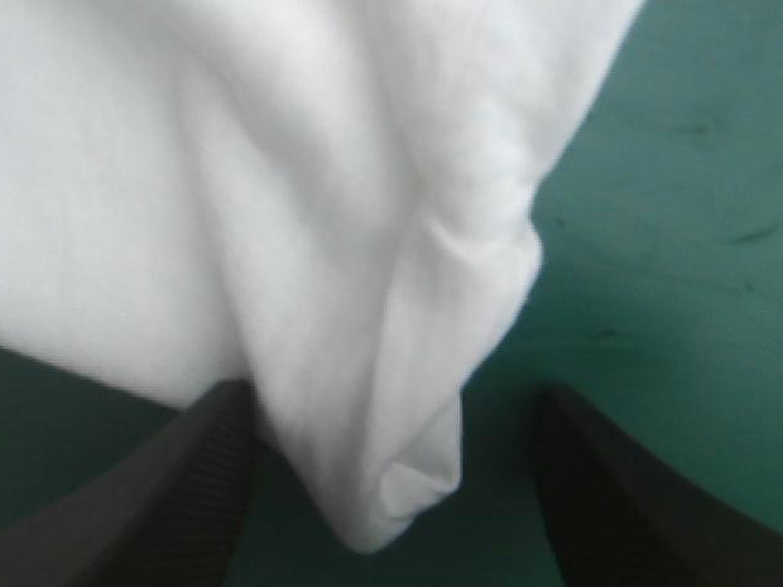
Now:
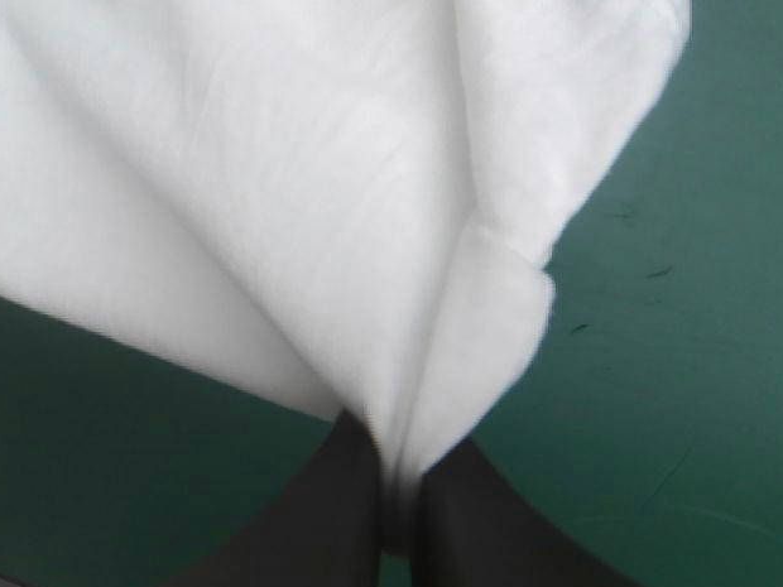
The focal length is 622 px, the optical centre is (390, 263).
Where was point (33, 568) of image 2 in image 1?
out of view
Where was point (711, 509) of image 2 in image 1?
out of view
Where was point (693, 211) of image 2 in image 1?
out of view
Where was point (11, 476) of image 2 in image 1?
out of view
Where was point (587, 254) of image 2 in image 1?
[619, 205]
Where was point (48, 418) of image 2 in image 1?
out of view
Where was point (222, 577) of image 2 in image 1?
on the gripper
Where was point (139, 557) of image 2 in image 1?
out of view
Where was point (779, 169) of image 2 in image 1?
out of view
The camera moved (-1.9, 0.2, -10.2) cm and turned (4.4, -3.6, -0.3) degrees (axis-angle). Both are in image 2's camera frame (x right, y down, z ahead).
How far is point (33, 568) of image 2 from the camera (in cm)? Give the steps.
Same point in image 1: out of view, so can't triangulate
Depth by eye ≈ 26.0 cm
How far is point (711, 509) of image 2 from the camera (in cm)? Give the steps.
Same point in image 1: out of view, so can't triangulate
Depth by eye ≈ 22.4 cm
